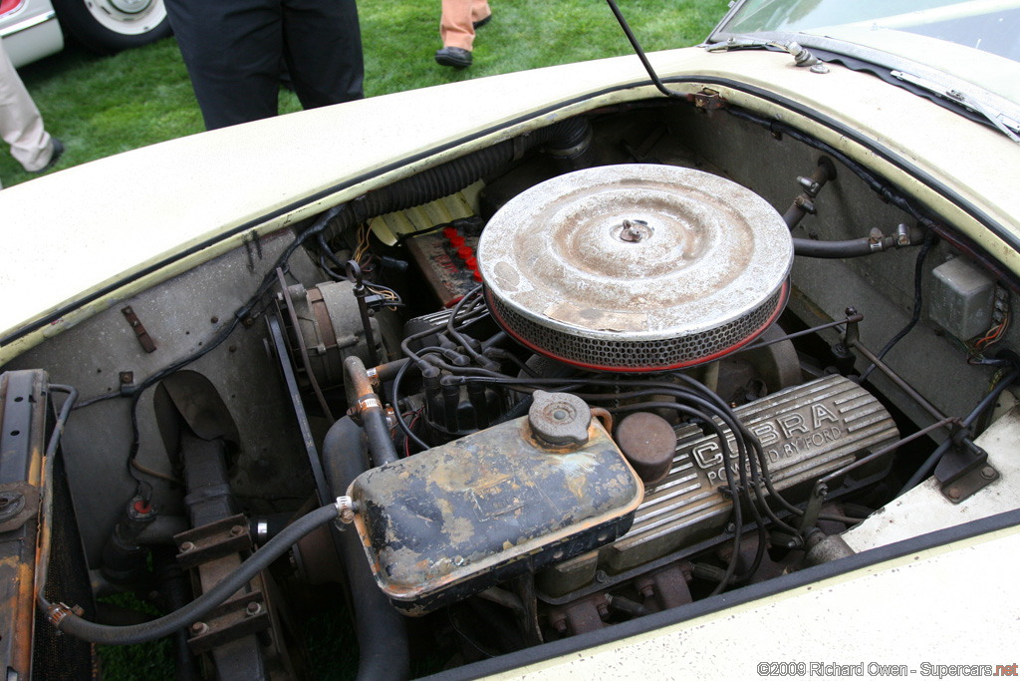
approx. length of the chrome air cleaner: 368 millimetres
nearer of the chrome air cleaner and the radiator hose at pixel (194, 605): the radiator hose
